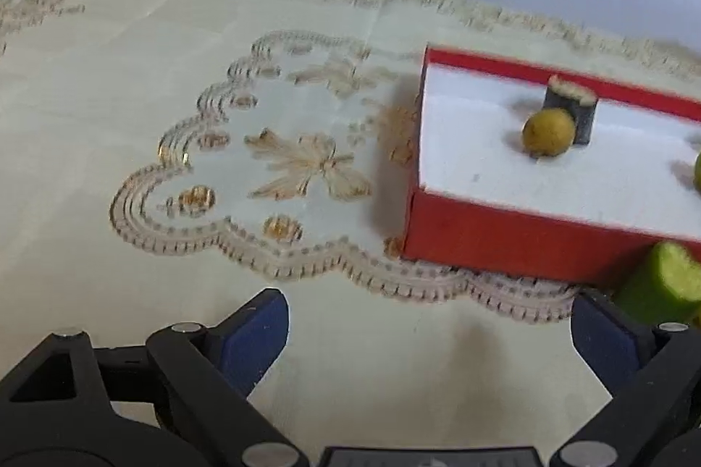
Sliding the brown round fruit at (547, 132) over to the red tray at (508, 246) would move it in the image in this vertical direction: down.
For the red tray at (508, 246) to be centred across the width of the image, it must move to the left.
